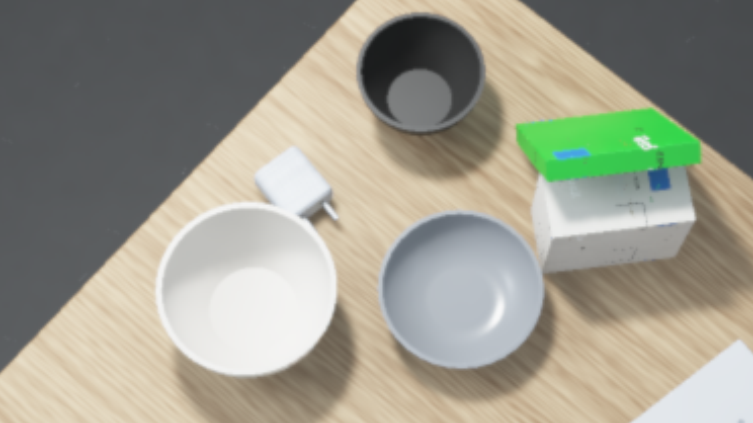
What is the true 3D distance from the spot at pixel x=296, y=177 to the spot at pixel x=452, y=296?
approx. 0.140m
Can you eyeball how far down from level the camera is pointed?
approx. 70°
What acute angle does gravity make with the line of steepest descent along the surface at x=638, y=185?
approx. 90°
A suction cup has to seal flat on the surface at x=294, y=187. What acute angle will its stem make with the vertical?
approx. 0°
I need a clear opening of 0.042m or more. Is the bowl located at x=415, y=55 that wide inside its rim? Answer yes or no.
yes
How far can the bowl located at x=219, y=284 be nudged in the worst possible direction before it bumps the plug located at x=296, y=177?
approx. 0.017m
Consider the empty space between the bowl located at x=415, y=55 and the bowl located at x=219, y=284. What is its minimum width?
approx. 0.095m
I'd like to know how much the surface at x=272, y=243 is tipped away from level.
approx. 56°
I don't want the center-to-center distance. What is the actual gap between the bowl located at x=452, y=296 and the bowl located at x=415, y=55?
approx. 0.056m
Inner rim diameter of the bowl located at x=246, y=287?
approx. 0.115m
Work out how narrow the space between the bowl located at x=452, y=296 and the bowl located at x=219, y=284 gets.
approx. 0.032m
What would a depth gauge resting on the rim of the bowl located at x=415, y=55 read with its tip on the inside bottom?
approx. 0.048m
